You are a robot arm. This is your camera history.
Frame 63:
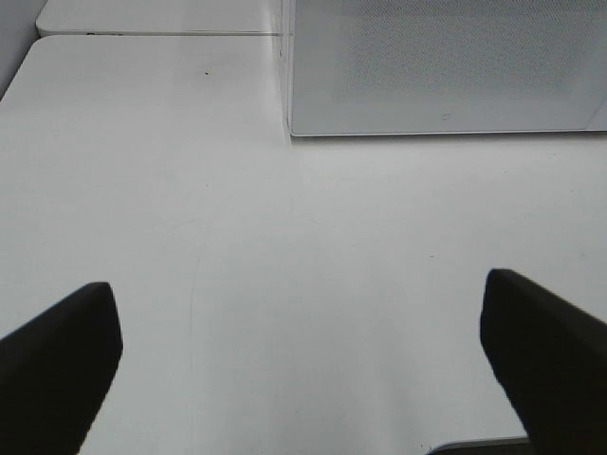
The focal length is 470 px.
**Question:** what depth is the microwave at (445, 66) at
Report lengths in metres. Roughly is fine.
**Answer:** The depth of the microwave at (445, 66) is 0.49 metres.

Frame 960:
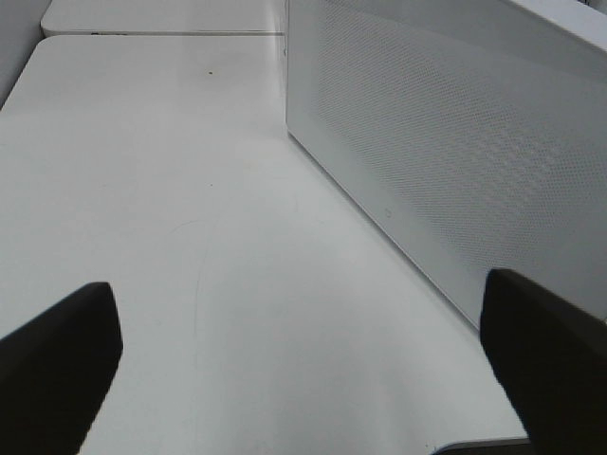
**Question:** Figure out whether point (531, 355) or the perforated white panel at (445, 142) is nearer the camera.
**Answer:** In the comparison between the perforated white panel at (445, 142) and point (531, 355), the closer to the camera is point (531, 355).

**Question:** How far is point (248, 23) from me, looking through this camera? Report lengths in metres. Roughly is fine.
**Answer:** From where the picture was taken, point (248, 23) is about 0.73 metres away.

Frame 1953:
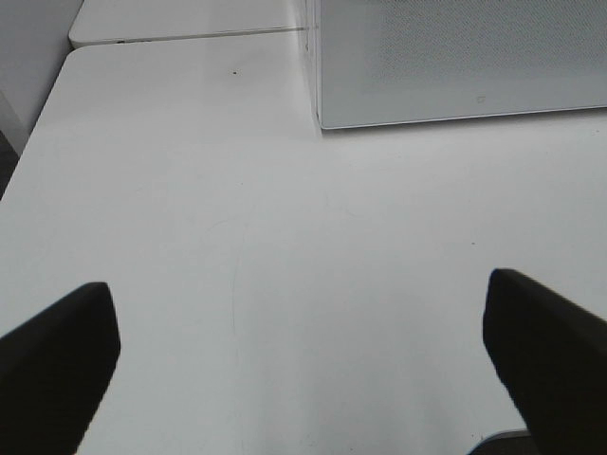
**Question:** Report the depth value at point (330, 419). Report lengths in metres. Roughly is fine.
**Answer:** Point (330, 419) lies at roughly 0.34 metres from the camera.

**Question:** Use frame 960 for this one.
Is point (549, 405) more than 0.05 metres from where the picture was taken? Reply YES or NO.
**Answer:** YES

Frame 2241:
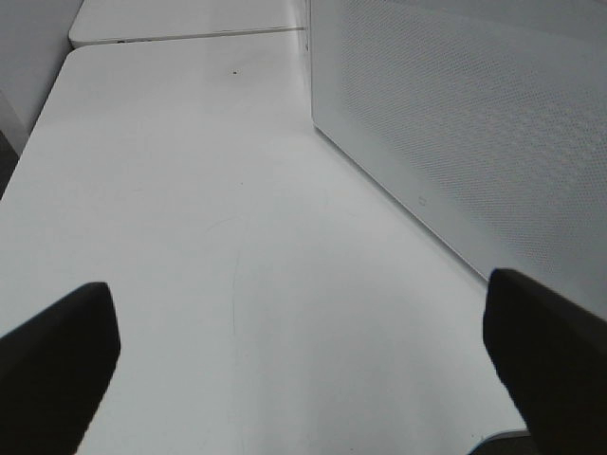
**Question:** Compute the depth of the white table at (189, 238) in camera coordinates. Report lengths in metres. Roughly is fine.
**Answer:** The white table at (189, 238) has a depth from the camera of 0.45 metres.

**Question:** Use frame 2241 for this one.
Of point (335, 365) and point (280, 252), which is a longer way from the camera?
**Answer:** For point (335, 365) versus point (280, 252), the deeper object is point (280, 252).

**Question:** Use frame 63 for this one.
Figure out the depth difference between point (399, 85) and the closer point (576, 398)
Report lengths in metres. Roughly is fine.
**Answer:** Measured from the camera, point (399, 85) sits behind point (576, 398) by 0.42 metres.

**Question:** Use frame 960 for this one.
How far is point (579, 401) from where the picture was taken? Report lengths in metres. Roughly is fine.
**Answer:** Looking through the camera, point (579, 401) is about 0.09 metres away.

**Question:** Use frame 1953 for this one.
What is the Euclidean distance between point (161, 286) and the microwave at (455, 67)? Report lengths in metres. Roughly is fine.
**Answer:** In the real scene, point (161, 286) and the microwave at (455, 67) are separated by 0.36 metres, point to point.

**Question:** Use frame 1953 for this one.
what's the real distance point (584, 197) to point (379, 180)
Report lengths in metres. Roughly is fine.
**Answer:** In the real scene, point (584, 197) and point (379, 180) are separated by 0.20 metres, point to point.

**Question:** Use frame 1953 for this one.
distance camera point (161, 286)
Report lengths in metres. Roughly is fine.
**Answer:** The camera depth at point (161, 286) is 0.42 metres.

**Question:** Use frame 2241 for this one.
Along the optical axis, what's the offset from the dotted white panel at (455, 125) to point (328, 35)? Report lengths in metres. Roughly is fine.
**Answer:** From the camera, point (328, 35) is more distant than the dotted white panel at (455, 125) by 0.09 metres.

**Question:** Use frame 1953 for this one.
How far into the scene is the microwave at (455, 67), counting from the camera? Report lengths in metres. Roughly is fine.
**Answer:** The depth of the microwave at (455, 67) is 0.48 metres.

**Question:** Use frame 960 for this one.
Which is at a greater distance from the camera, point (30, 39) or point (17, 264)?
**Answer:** From the camera's viewpoint, the farther of point (30, 39) and point (17, 264) is point (30, 39).

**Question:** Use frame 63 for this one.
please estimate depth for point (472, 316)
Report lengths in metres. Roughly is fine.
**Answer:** From where the picture was taken, point (472, 316) is about 0.42 metres away.

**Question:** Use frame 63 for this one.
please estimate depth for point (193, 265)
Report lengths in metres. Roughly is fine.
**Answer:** In camera coordinates, point (193, 265) has a depth of 0.44 metres.

